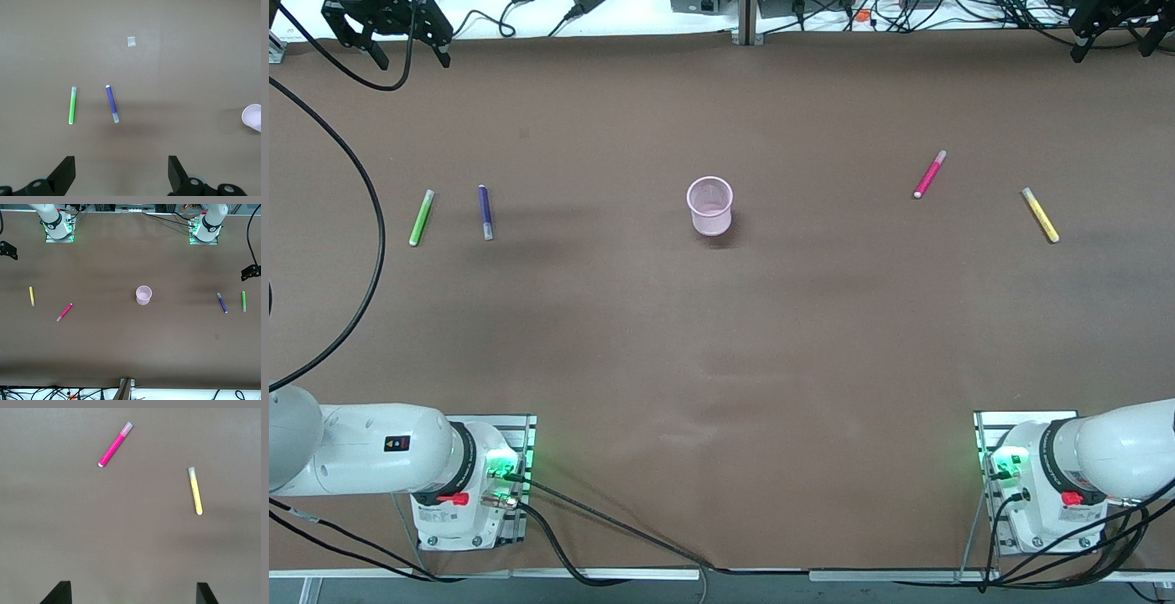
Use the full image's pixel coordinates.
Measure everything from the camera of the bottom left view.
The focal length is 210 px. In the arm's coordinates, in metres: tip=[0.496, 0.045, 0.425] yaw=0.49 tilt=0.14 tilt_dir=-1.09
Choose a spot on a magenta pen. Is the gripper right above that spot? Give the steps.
Magenta pen: at (115, 444)
Going straight down, the gripper lands at: (144, 491)
Gap right in the image ≈ -0.072 m
Gap up in the image ≈ 0.124 m
Image right, in the arm's axes = (cos(yaw), sin(yaw)) = (cos(0.49), sin(0.49)) = (0.882, 0.471)
Image up, in the arm's axes = (-sin(yaw), cos(yaw)) = (-0.471, 0.882)
Move = gap right × image right + gap up × image up = -0.072 × (0.882, 0.471) + 0.124 × (-0.471, 0.882) = (-0.122, 0.075) m
New position = tip + move = (0.496, 0.045) + (-0.122, 0.075) = (0.374, 0.120) m
Length of the move = √((-0.122)² + 0.075²) = 0.143 m
Lined up (within 0.02 m)? 0.143 ≥ 0.02, so no
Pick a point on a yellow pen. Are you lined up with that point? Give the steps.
Yellow pen: at (195, 491)
Going straight down, the gripper lands at: (144, 491)
Gap right in the image ≈ 0.138 m
Gap up in the image ≈ -0.001 m
Image right, in the arm's axes = (cos(yaw), sin(yaw)) = (cos(0.49), sin(0.49)) = (0.882, 0.471)
Image up, in the arm's axes = (-sin(yaw), cos(yaw)) = (-0.471, 0.882)
Move = gap right × image right + gap up × image up = 0.138 × (0.882, 0.471) + (-0.001) × (-0.471, 0.882) = (0.122, 0.064) m
New position = tip + move = (0.496, 0.045) + (0.122, 0.064) = (0.618, 0.109) m
Length of the move = √(0.122² + 0.064²) = 0.138 m
Lined up (within 0.02 m)? 0.138 ≥ 0.02, so no
